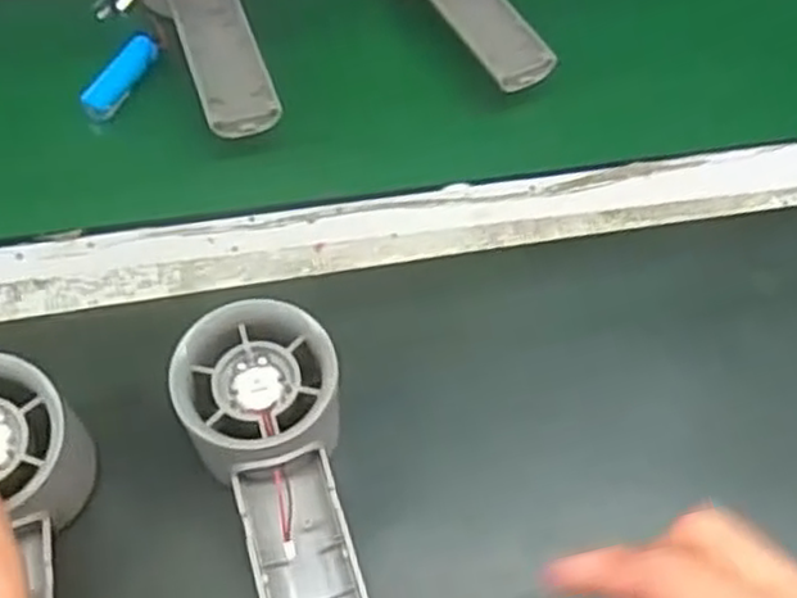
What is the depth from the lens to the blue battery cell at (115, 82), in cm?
44.9
